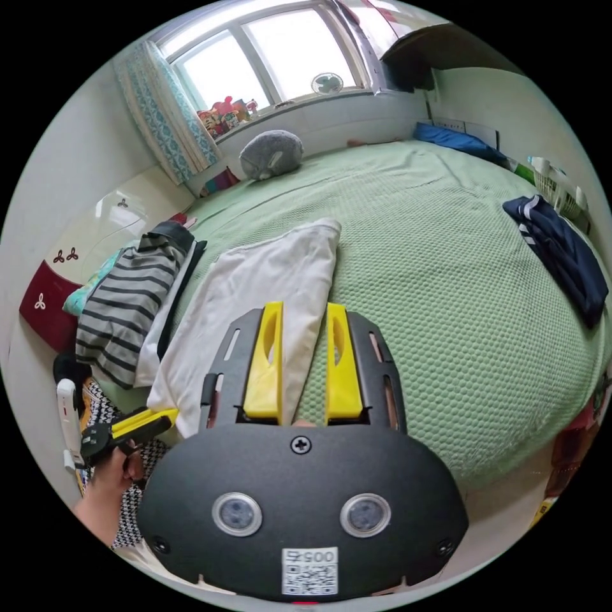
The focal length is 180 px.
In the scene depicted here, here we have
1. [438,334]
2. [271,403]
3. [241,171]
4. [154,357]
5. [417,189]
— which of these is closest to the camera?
[271,403]

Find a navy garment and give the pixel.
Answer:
(560, 255)

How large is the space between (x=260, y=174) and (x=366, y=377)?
1375mm

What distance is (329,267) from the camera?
0.254 m

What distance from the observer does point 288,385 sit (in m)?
0.181

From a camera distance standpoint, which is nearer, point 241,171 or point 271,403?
point 271,403

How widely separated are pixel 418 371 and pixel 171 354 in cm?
38.1

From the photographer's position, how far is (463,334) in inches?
5.90

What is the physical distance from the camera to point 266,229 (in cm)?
44.4

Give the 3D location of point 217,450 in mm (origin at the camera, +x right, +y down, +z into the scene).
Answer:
(-28, 44, 40)

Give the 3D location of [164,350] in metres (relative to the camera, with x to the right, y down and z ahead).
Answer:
(-0.326, 0.094, 0.318)

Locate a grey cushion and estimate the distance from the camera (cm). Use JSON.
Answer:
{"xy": [271, 152], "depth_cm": 84.5}

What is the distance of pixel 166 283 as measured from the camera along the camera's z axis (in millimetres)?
332

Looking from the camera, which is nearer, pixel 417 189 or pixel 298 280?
pixel 298 280

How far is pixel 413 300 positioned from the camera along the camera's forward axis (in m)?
0.196

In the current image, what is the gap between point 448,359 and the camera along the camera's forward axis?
145 millimetres

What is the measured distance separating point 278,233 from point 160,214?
4.811 ft

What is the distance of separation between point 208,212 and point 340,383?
4.298 ft

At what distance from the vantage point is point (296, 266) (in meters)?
0.280

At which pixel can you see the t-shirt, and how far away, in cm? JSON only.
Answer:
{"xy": [255, 293], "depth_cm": 28.4}
